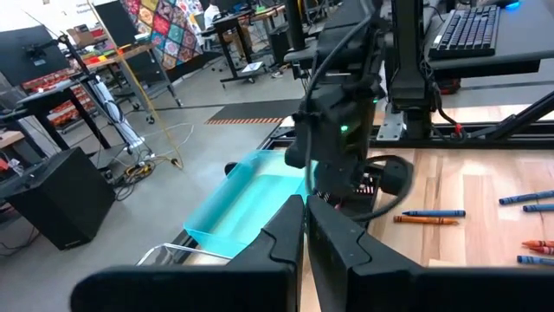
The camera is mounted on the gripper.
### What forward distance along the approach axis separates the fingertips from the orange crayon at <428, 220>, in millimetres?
I'd say 289 mm.

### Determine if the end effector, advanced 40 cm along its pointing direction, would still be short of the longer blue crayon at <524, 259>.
no

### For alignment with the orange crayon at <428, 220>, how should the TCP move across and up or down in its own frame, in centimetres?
To line the gripper up with the orange crayon at <428, 220> in its own frame, it should move 22.6 cm right and 19.0 cm down.

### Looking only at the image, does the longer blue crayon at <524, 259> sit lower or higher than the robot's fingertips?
In the image, the longer blue crayon at <524, 259> appears lower than the robot's fingertips.

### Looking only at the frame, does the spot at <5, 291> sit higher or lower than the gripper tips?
The spot at <5, 291> is lower in the frame.

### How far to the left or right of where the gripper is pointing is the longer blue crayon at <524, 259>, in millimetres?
Close to 303 mm right.

